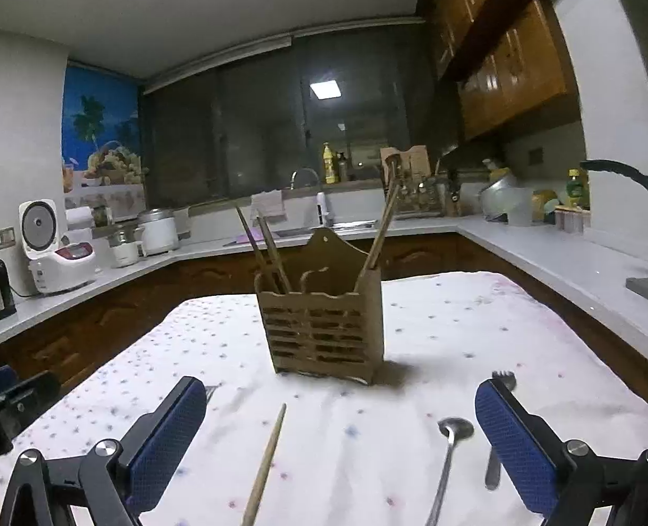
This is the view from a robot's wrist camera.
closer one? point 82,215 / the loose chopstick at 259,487 The loose chopstick at 259,487.
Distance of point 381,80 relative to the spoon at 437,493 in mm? 2272 mm.
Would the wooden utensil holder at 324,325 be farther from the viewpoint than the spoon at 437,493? Yes.
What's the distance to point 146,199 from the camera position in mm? 2307 mm.
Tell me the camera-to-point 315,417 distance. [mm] 316 mm.
